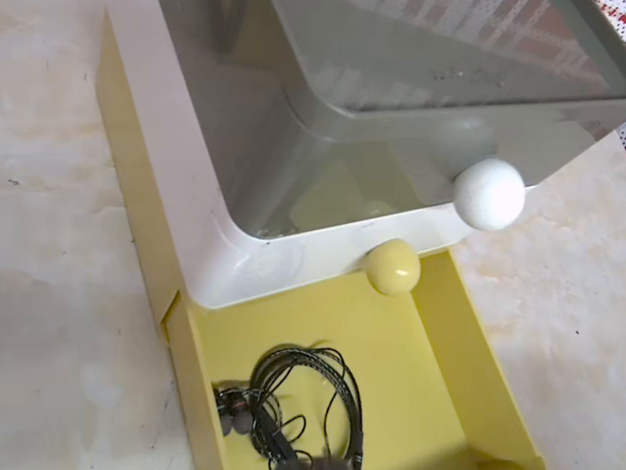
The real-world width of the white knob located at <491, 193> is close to 1.1 in.
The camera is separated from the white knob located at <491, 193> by 7.5 in.
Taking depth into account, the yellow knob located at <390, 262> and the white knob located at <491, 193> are 2.8 in apart.
